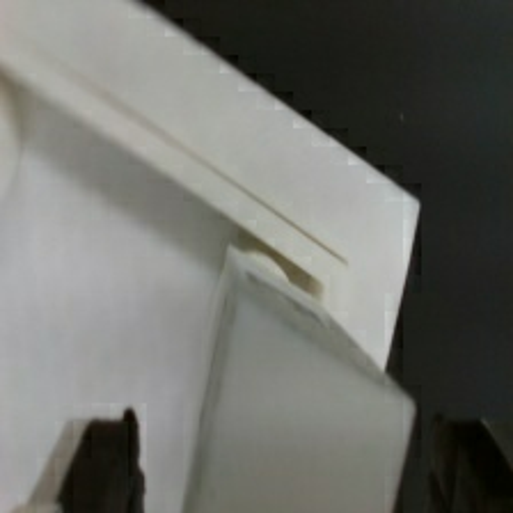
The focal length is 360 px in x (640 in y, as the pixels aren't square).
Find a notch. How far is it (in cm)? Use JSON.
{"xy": [294, 264], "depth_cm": 12.8}
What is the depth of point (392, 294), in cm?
12.7
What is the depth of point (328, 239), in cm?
12.6
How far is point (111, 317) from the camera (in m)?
0.147
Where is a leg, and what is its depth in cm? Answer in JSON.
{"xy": [298, 390], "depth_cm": 5.7}
